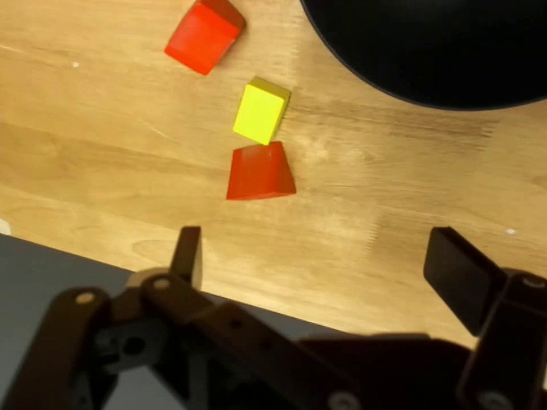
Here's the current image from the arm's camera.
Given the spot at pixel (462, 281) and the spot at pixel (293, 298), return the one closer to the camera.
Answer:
the spot at pixel (462, 281)
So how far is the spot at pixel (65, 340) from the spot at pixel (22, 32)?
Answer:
about 33 cm
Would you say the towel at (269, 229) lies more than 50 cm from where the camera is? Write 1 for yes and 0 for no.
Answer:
no towel in this image
